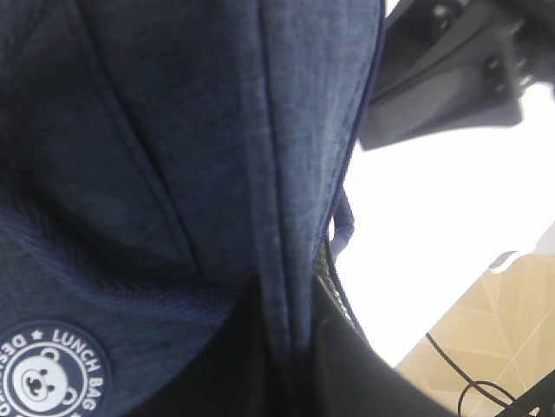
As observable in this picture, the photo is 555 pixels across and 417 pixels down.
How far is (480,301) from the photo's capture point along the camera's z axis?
4.890 ft

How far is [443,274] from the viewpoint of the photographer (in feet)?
1.386

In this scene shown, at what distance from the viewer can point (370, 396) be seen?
65 millimetres

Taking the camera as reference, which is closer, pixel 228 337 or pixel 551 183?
pixel 228 337

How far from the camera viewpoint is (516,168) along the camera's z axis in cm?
48.5

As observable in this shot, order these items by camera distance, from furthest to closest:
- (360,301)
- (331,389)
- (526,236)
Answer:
(526,236), (360,301), (331,389)

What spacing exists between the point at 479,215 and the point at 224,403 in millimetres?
446

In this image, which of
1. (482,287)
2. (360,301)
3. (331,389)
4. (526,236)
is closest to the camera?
(331,389)

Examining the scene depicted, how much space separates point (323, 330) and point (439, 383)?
146.6cm

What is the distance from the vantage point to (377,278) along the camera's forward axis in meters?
0.382

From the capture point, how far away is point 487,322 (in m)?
1.506

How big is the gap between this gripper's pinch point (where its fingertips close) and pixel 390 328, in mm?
297

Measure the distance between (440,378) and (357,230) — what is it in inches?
47.22

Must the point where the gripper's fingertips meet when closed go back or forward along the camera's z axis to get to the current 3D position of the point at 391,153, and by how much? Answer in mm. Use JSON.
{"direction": "forward", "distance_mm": 278}

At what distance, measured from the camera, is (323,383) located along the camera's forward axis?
0.227 feet

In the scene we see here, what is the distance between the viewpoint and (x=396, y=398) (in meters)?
0.064

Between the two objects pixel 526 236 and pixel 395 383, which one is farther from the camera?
pixel 526 236

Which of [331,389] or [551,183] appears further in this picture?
[551,183]

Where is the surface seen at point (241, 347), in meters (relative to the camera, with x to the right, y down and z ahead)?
(-0.007, 0.029, 0.081)

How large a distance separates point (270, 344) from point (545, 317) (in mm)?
1877

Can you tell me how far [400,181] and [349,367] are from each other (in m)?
0.347

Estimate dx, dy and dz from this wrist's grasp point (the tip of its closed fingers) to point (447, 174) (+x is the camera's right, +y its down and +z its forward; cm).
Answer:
(17.0, -5.2, 31.4)

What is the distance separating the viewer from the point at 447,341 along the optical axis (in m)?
1.412

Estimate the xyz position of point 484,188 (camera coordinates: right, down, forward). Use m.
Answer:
(0.221, -0.007, 0.459)

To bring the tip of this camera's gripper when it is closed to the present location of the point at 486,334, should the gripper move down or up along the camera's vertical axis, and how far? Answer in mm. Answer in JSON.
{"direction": "down", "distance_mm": 454}

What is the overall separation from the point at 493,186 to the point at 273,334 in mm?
447

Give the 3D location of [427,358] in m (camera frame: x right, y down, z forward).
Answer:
(0.465, 0.507, 1.331)
